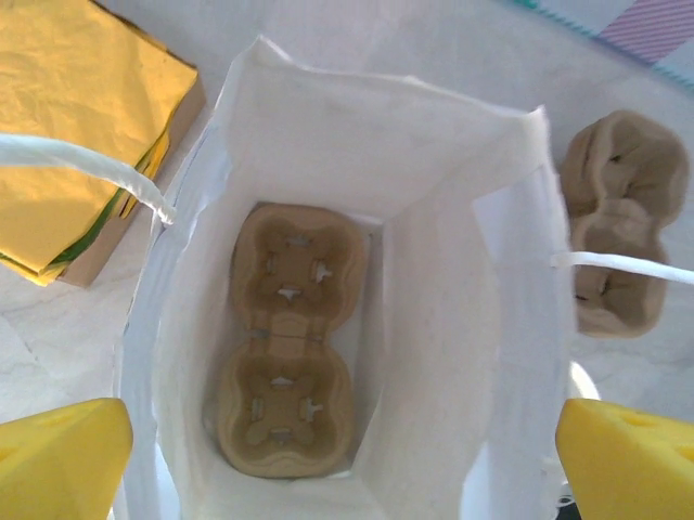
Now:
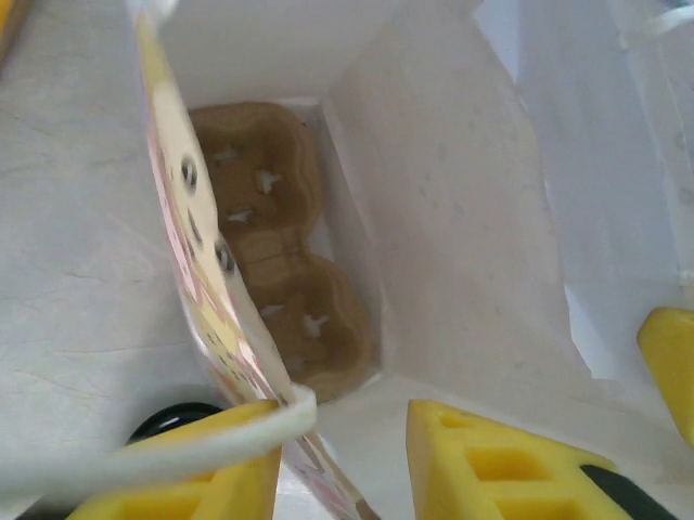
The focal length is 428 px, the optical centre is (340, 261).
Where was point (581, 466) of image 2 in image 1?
on the gripper
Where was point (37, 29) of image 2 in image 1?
[179, 163]
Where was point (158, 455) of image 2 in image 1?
on the gripper
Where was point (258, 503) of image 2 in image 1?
on the gripper
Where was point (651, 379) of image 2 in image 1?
out of view
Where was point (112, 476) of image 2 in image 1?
on the gripper
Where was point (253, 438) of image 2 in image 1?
on the gripper
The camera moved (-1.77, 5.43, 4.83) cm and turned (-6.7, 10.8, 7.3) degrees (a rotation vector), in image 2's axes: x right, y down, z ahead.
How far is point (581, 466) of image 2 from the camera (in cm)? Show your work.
Same point in image 1: it moves with the camera, so can't triangulate
Estimated depth ≈ 6.2 cm
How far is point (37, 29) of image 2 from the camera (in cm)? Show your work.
Same point in image 1: (179, 163)
Lens distortion: small
With the camera's turn undone = (179, 163) rotated by (6.7, -10.8, -7.3) degrees = (54, 126)
Shift in y = 126 − 29 = 97 px
Pixels from centre = 126 − 261 = -135 px
Depth = (focal length × move down − pixels from centre × move ahead) / shift = (428 × 5.43 − (-135) × 4.83) / 97 = (2324.04 − (-652.05)) / 97 = 2976.09 / 97 = 30.7 cm
